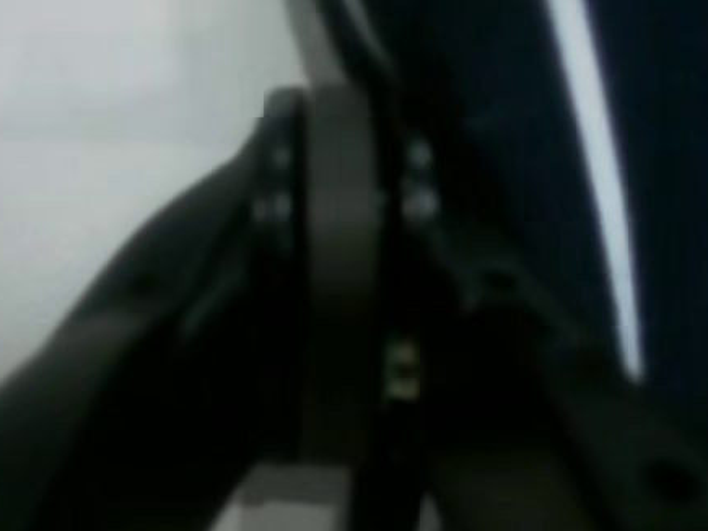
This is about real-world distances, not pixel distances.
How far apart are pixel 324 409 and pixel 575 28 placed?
6.5cm

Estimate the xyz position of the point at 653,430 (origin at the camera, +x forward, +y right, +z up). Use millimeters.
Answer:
(70, 23, -13)

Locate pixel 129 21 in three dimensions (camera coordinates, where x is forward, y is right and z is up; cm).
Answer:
(12.6, -3.3, 3.5)

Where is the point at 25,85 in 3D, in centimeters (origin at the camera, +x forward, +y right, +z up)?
(12.4, -4.7, 2.6)

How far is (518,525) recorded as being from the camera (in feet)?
0.250

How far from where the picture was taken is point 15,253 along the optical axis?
0.401ft

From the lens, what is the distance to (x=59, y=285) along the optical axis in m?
0.123

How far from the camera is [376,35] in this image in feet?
0.393

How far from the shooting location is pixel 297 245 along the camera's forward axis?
98 millimetres

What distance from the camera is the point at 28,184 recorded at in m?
0.123

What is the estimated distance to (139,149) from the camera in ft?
0.410

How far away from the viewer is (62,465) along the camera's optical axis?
0.064 m

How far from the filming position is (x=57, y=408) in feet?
0.226

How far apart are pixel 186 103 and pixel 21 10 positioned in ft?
0.090
